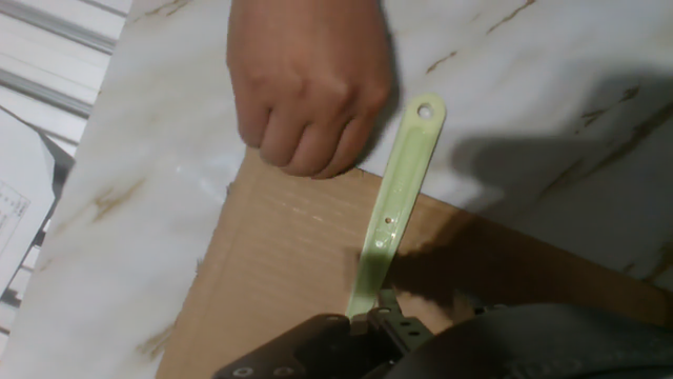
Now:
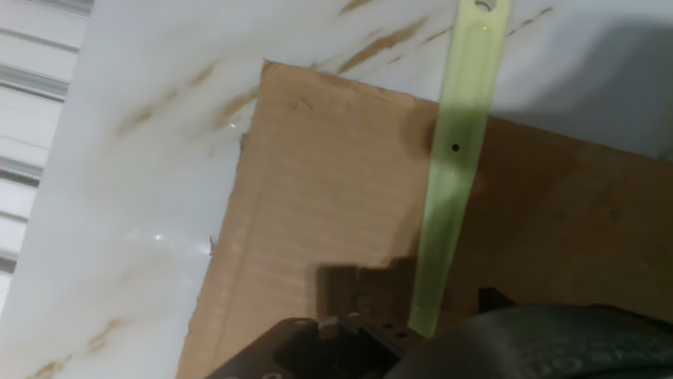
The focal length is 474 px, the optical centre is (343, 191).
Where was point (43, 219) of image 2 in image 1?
out of view
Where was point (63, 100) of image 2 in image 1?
out of view
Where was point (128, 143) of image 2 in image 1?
out of view
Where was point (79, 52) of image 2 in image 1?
out of view
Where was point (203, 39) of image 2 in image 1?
out of view
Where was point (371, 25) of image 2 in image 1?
out of view
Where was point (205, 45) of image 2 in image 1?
out of view
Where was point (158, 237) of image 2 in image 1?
out of view
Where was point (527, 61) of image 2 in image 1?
out of view
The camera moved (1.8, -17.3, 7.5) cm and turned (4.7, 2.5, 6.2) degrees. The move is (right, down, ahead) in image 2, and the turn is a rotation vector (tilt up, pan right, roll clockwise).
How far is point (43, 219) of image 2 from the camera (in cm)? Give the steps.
In image 1: out of view, so can't triangulate
Depth ≈ 23.9 cm
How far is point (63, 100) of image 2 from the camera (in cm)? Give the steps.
In image 1: out of view, so can't triangulate
Depth ≈ 24.2 cm
